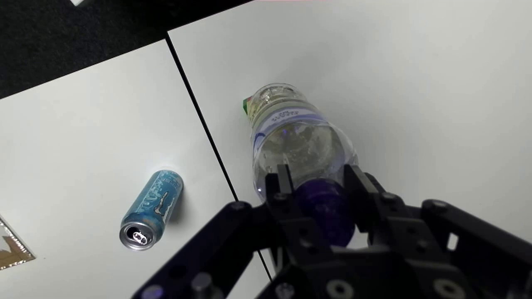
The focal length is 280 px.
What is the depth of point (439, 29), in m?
0.49
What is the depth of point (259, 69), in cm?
50.3
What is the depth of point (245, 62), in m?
0.50
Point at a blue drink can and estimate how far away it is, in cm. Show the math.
Pixel: (146, 217)
Edge pixels: (134, 201), (169, 218)
Span in the image = √((169 - 134)² + (218 - 201)²) = 39 px
True span ≈ 6.1 cm
Depth = focal length · true span / span in the image = 280 · 6.1 / 39 = 43.8 cm
